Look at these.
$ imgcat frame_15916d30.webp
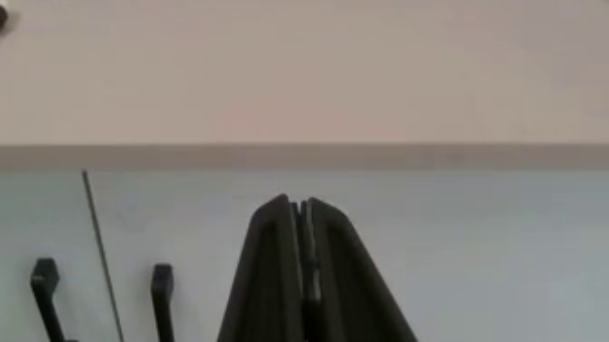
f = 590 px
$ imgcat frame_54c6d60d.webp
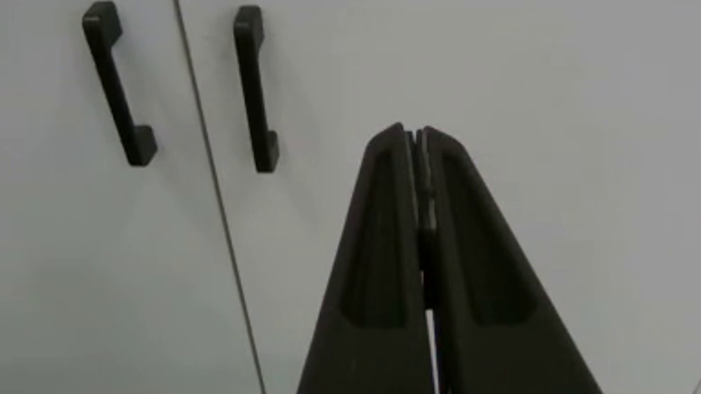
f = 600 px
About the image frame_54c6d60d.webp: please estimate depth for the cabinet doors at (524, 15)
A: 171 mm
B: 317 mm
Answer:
B
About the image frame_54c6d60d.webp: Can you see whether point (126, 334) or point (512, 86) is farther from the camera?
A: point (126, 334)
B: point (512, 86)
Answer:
A
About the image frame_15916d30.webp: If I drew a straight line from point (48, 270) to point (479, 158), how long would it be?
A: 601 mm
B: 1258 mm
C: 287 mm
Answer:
C
